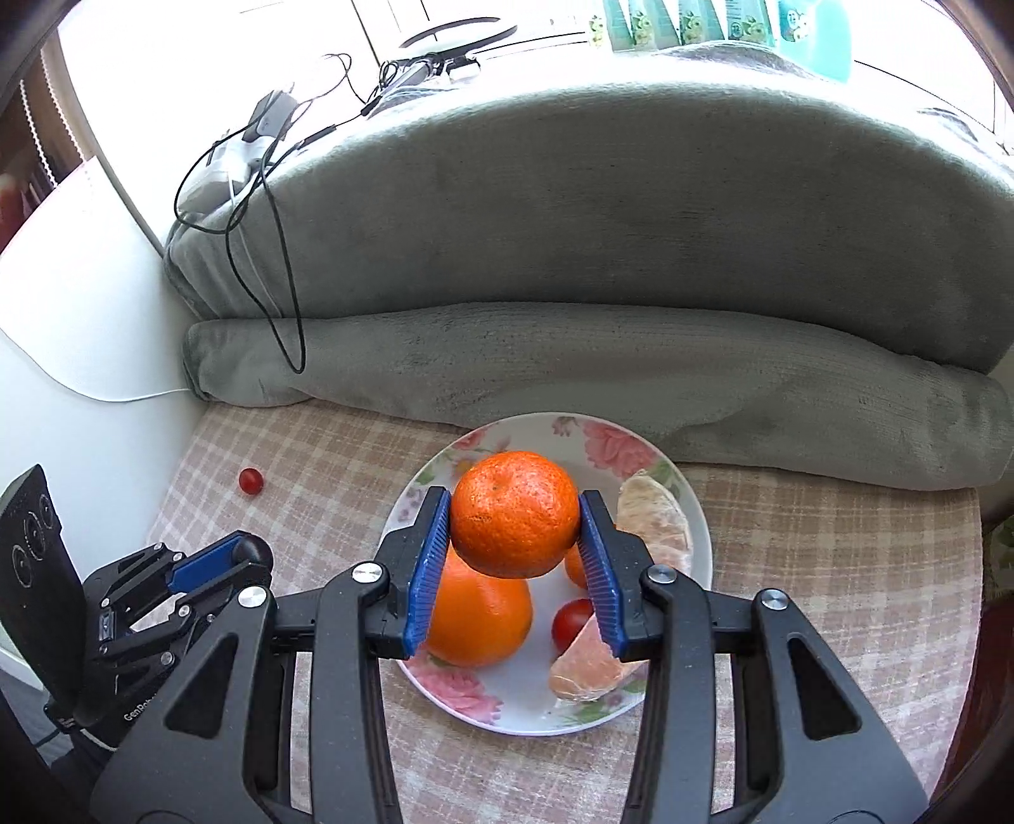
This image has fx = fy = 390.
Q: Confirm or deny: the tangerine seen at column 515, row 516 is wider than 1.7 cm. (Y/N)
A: Y
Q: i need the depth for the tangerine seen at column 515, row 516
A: 10 cm
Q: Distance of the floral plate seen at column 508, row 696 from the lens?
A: 15 cm
